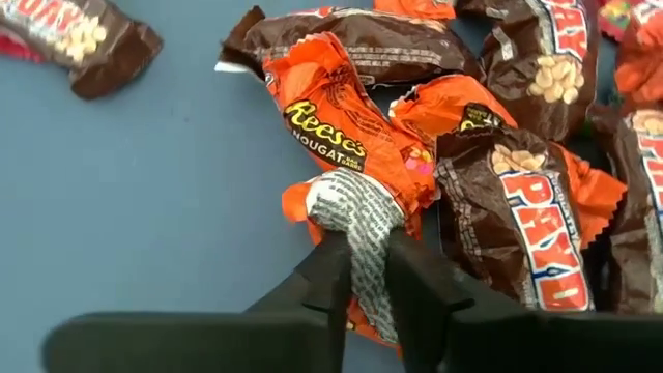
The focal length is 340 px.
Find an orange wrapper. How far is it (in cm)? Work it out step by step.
Position in the image: (450, 104)
Edge pixels: (398, 126), (493, 97)
Size in pixels = sqrt((493 - 398)**2 + (126 - 97)**2) = 99 px
Physical size ~ 3.2 cm
Distance from the camera = focal length * physical size / size in pixels = 340 * 3.2 / 99 = 11.0 cm
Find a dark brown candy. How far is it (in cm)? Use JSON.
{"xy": [84, 36], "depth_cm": 12.9}
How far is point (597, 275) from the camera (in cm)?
10.0
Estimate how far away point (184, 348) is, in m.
0.035
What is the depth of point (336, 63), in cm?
10.5
